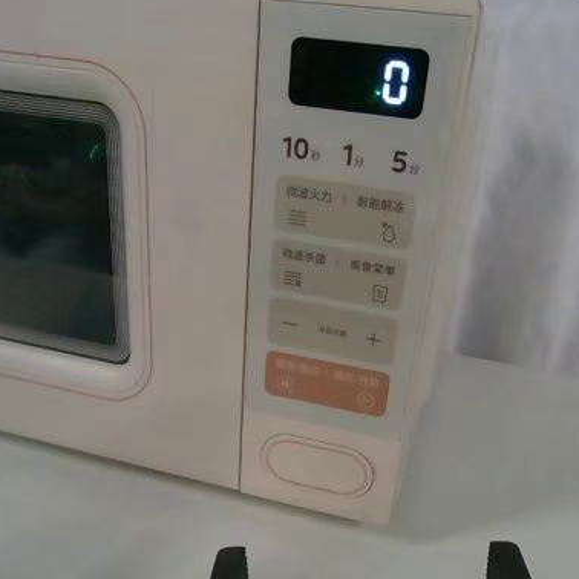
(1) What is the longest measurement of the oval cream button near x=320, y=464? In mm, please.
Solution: 57 mm
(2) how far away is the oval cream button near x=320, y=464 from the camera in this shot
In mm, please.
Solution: 303 mm
